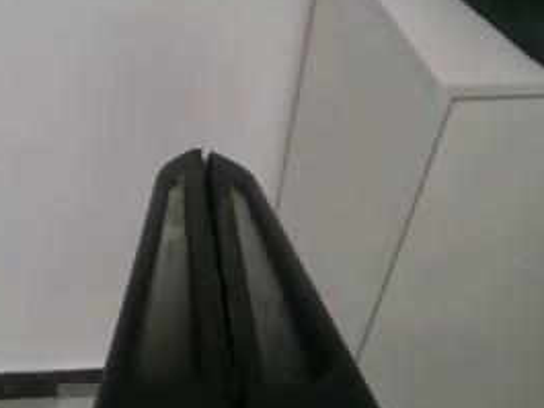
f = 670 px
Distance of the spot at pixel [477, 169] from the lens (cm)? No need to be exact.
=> Around 51 cm
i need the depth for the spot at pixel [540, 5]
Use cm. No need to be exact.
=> Around 53 cm
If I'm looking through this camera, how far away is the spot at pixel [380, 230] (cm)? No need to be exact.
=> Around 58 cm
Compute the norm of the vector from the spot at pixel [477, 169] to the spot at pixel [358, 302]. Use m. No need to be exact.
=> Around 0.18 m
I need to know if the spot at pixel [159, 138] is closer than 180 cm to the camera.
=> Yes
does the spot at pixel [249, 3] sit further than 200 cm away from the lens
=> No
